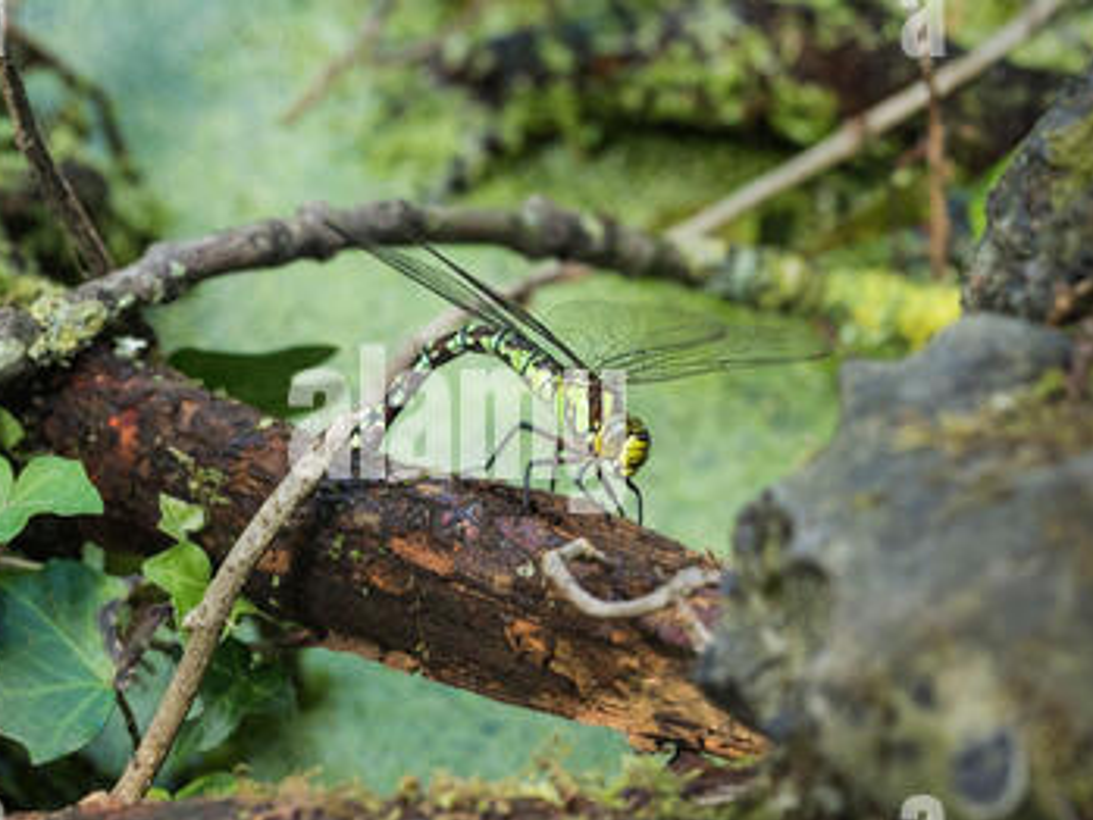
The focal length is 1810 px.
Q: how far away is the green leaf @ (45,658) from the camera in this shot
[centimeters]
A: Roughly 34.0 centimeters from the viewpoint.
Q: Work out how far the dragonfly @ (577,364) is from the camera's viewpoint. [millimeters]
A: Estimated at 349 millimeters.
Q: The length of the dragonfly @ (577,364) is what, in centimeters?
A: It's 10.0 centimeters long.
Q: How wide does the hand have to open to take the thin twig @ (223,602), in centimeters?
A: Maybe 0.5 centimeters.
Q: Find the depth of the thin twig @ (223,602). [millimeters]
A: Around 315 millimeters.
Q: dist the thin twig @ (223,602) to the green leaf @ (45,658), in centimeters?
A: It comes to 4.6 centimeters.
